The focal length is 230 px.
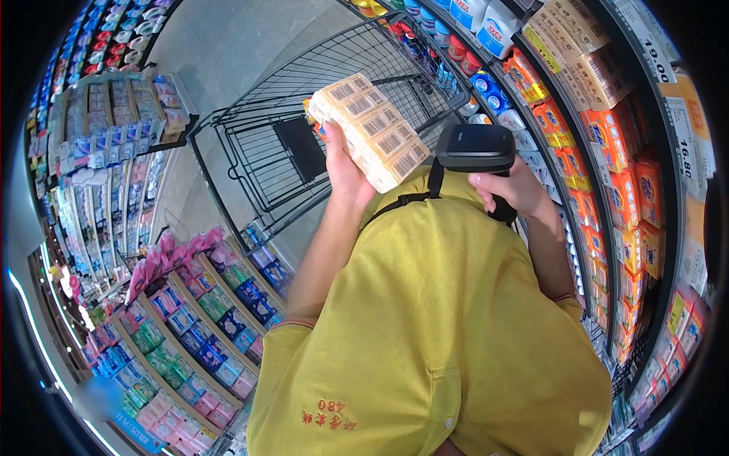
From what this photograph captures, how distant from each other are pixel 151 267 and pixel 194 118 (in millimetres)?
1417

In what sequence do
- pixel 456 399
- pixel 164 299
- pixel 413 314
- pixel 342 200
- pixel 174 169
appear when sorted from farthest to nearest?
pixel 174 169, pixel 164 299, pixel 342 200, pixel 413 314, pixel 456 399

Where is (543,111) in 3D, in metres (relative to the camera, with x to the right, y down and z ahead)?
(0.410, -0.273, 0.371)

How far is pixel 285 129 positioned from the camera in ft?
2.635

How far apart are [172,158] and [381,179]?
2.570 m

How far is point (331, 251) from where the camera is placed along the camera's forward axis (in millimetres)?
359

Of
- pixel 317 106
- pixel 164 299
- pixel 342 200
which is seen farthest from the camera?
pixel 164 299

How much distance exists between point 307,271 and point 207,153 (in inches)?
90.88

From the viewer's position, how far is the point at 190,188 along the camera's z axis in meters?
2.014

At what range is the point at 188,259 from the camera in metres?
1.084

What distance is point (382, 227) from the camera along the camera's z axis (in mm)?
327

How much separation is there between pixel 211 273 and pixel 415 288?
1382 mm

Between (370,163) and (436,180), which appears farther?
(436,180)

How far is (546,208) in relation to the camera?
0.233 metres

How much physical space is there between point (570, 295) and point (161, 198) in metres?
3.476

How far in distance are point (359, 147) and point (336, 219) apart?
0.112 m

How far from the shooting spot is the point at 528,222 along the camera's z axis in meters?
0.280

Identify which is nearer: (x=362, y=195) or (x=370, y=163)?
(x=370, y=163)

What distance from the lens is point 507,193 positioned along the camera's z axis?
24.2 cm

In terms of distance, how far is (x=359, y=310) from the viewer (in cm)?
23.4

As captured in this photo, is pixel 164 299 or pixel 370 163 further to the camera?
pixel 164 299

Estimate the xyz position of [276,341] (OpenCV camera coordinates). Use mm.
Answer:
(-128, 159, 289)

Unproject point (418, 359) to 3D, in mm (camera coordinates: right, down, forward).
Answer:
(46, 112, 176)
